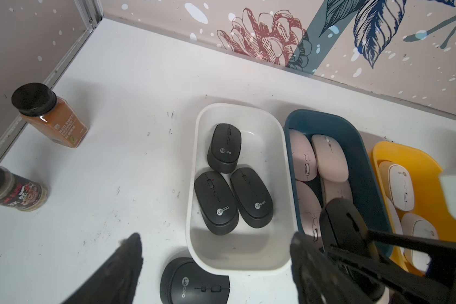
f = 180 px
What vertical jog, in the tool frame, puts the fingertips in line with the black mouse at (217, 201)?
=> 13.1 centimetres down.
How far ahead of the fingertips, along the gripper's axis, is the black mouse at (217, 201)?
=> 15.8 centimetres.
